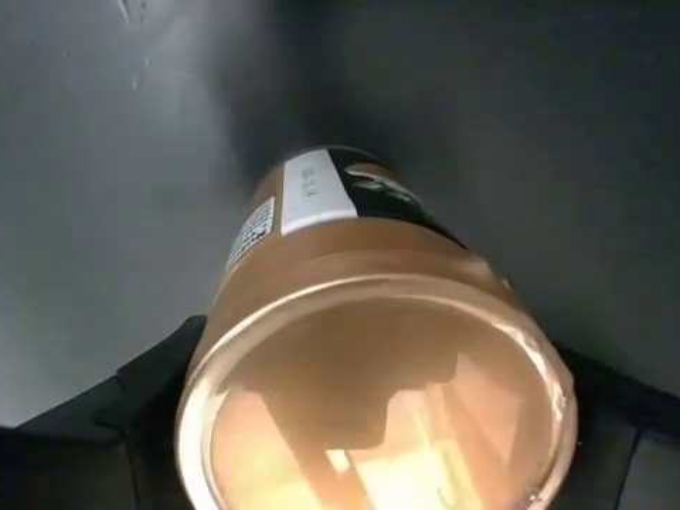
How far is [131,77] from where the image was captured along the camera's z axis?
0.473 ft

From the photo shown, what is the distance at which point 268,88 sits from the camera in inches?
5.90

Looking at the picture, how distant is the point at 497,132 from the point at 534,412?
0.395 ft

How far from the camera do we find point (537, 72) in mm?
157

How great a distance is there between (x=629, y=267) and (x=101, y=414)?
19.3cm

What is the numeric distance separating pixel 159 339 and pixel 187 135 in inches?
3.23

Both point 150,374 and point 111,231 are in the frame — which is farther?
point 111,231

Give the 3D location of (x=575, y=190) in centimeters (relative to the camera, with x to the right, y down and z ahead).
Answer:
(8.5, -2.3, 17.3)

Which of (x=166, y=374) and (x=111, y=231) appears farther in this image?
(x=111, y=231)

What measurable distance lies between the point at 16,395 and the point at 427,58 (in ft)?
0.686

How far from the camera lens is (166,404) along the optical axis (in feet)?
0.222

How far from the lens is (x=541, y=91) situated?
0.159 metres

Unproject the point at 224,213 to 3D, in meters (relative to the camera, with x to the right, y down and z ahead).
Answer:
(-0.042, -0.015, 0.164)

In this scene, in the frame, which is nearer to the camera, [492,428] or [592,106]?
[492,428]

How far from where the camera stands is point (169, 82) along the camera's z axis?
0.480 feet

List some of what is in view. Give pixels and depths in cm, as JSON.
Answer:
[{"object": "tan lid", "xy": [335, 233], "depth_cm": 7.0}]

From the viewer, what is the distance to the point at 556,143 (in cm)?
16.6

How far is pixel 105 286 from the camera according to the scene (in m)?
0.169
